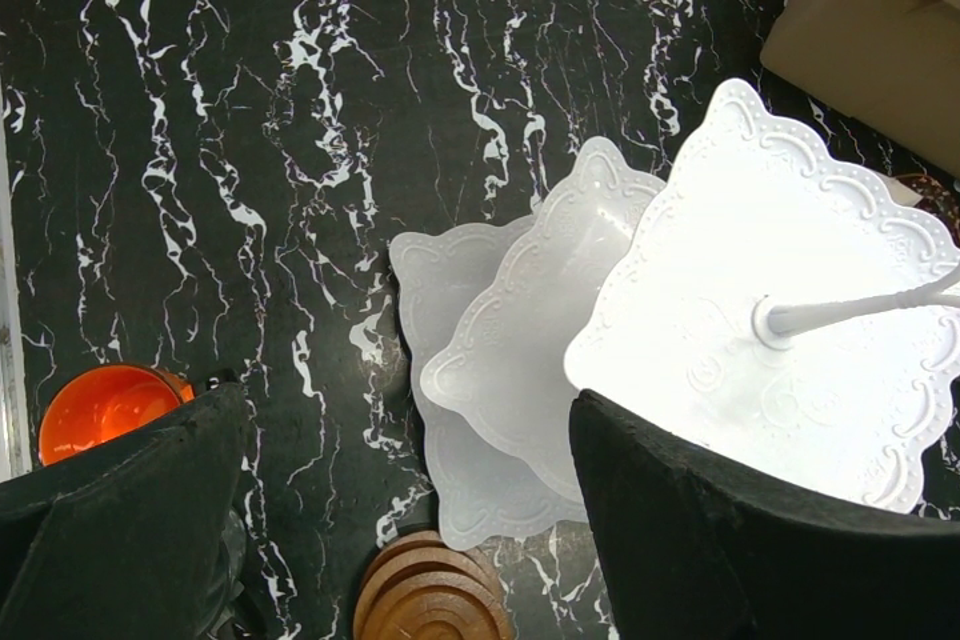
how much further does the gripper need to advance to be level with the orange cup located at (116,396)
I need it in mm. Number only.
135
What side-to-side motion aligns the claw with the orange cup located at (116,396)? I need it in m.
left by 0.205
